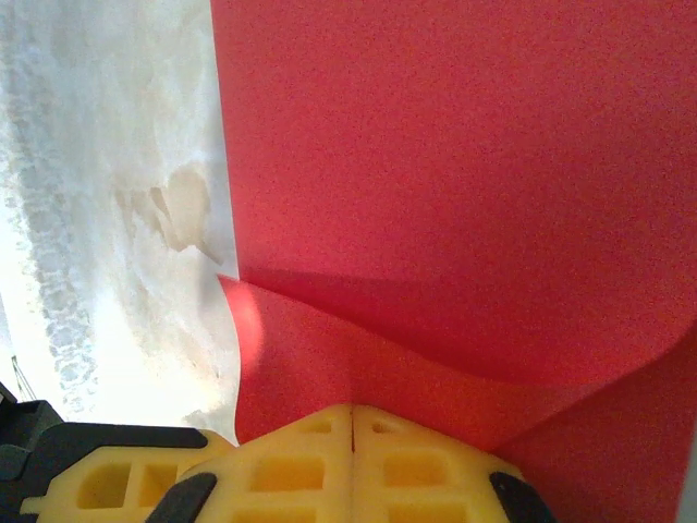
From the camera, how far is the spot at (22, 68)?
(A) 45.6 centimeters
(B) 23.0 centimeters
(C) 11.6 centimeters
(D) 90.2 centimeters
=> (B) 23.0 centimeters
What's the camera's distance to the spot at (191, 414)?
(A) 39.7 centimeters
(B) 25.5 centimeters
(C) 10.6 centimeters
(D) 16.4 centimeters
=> (D) 16.4 centimeters
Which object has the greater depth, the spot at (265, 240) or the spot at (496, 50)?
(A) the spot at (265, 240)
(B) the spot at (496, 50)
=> (A) the spot at (265, 240)
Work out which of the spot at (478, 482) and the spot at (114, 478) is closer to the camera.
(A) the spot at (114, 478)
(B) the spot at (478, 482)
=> (B) the spot at (478, 482)
